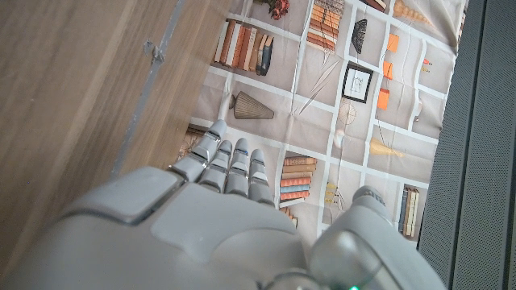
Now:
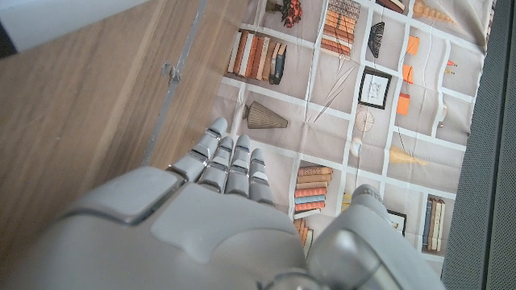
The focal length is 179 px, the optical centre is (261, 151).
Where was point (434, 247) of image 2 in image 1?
[408, 233]
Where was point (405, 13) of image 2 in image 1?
[386, 12]
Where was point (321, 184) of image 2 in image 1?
[305, 174]
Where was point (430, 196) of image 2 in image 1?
[405, 185]
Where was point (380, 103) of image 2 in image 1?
[362, 97]
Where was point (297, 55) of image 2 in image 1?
[283, 47]
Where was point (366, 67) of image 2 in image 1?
[349, 62]
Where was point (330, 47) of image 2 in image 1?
[315, 41]
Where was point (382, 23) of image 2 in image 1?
[365, 20]
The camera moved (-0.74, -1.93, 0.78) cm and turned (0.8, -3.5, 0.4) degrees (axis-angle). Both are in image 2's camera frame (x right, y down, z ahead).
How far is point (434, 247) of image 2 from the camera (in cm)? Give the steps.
In image 1: (408, 233)
Lens distortion: small, but non-square pixels can throw off triangulation
Depth by eye ≈ 59.6 cm
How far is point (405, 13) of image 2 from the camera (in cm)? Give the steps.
In image 1: (386, 12)
Lens distortion: small, but non-square pixels can throw off triangulation
Depth by eye ≈ 60.5 cm
